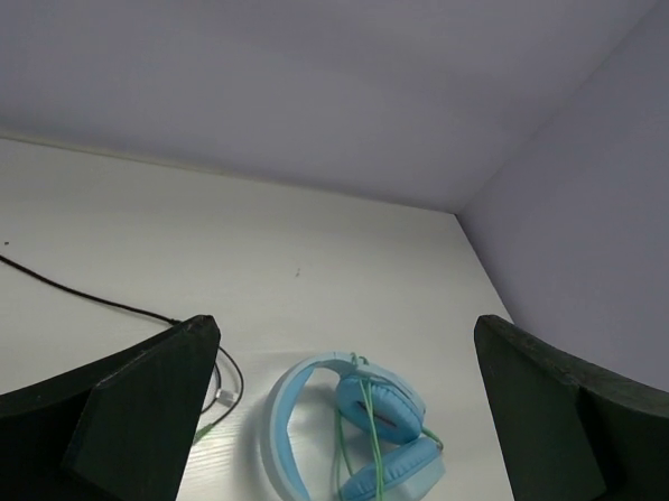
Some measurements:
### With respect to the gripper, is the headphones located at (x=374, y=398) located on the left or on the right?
right

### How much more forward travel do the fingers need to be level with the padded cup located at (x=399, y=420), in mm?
around 102 millimetres

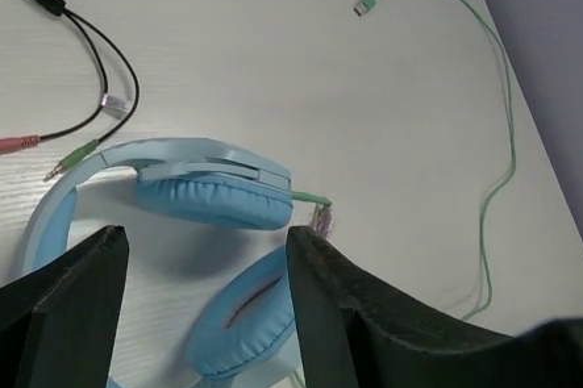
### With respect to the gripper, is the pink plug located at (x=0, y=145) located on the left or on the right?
left

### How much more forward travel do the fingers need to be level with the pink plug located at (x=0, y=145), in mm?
around 161 millimetres

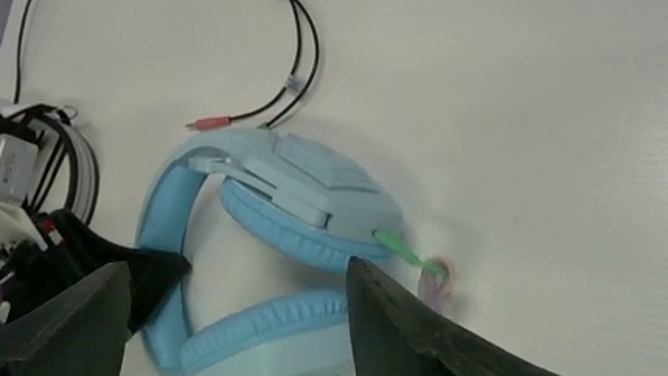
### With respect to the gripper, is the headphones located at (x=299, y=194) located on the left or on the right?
right

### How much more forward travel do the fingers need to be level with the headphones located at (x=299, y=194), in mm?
around 131 millimetres

